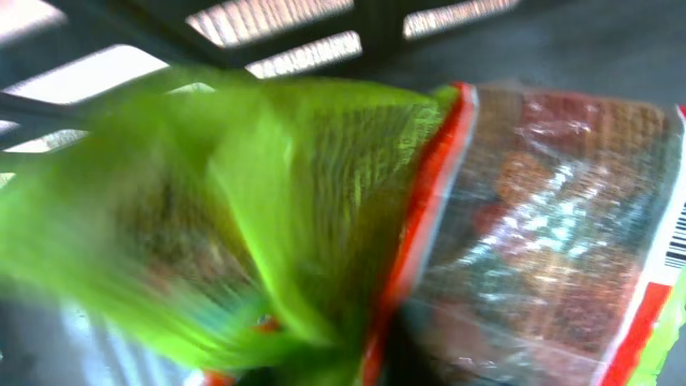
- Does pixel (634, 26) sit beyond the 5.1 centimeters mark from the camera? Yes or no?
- yes
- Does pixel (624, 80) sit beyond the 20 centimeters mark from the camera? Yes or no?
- no
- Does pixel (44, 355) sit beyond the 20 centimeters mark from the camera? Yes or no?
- no
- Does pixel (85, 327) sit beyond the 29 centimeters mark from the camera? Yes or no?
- no
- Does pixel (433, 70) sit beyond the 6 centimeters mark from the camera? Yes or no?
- yes
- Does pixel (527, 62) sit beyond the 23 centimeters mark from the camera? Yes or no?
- no
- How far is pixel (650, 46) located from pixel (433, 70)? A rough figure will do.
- Roughly 6 centimeters.
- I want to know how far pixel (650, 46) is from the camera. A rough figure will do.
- About 9 centimeters.
